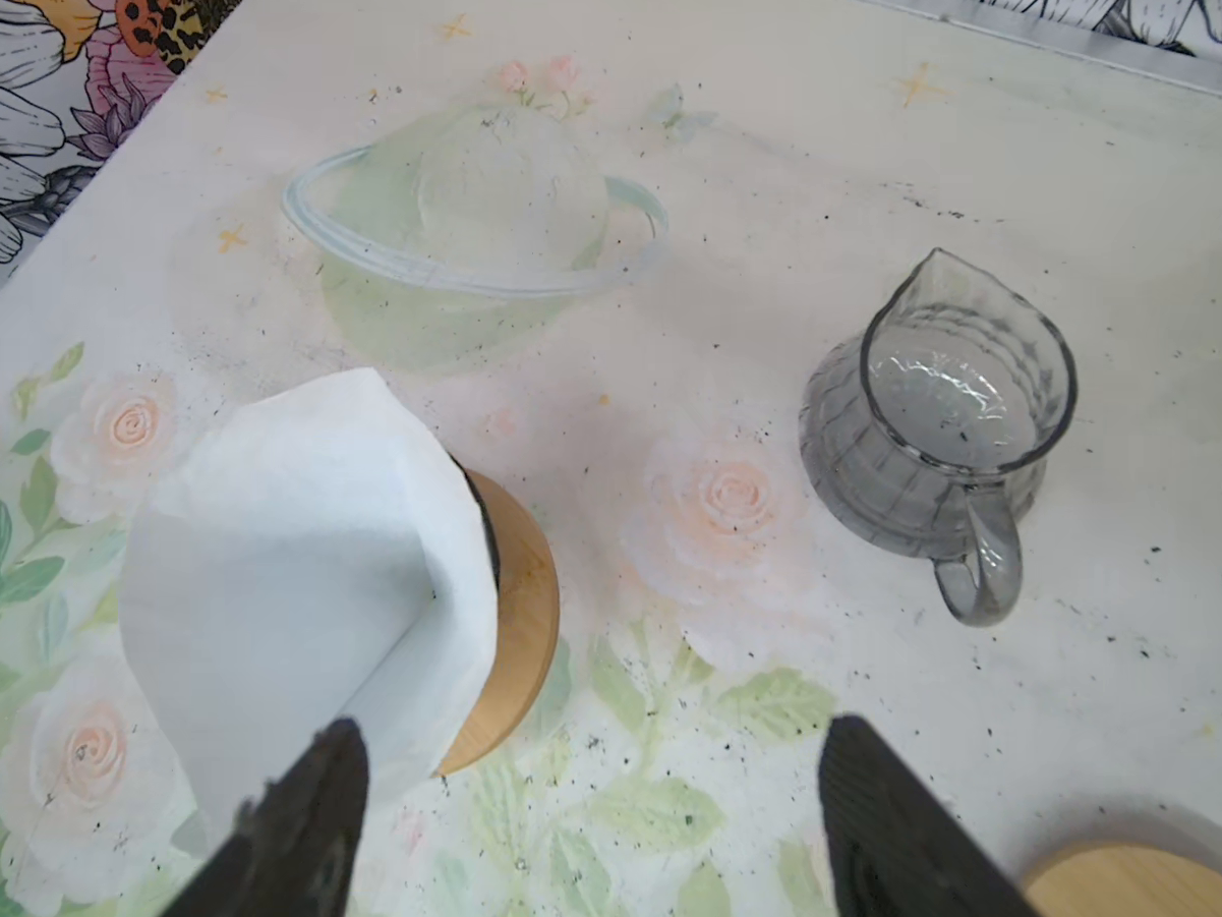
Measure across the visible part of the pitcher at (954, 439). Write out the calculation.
True size ≈ 11.4 cm
Edge pixels: (870, 541), (1051, 322)
Size in pixels = √((1051 − 870)² + (541 − 322)²) = 284 px
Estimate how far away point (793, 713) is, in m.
0.32
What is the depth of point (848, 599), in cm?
32.9
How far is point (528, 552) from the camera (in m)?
0.24
